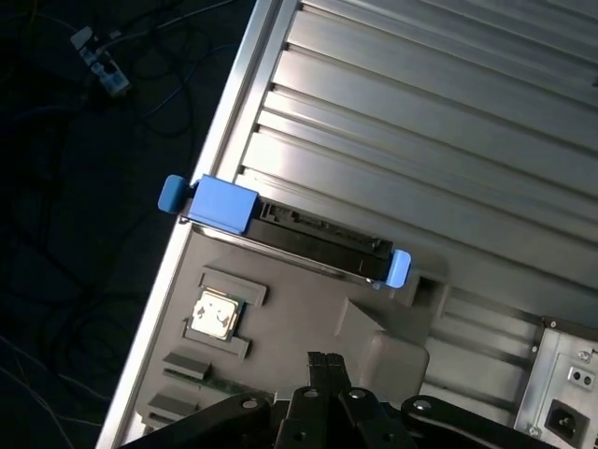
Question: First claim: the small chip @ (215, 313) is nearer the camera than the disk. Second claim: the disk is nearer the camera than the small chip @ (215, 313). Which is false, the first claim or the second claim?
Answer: the first claim

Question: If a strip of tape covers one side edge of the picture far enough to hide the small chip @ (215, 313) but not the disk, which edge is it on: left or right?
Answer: left

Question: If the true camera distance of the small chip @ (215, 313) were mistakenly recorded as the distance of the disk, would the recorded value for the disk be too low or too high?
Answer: too high

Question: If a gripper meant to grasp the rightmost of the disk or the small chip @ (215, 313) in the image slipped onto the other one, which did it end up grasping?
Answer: the small chip

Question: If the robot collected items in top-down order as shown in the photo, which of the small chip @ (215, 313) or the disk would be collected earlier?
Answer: the disk

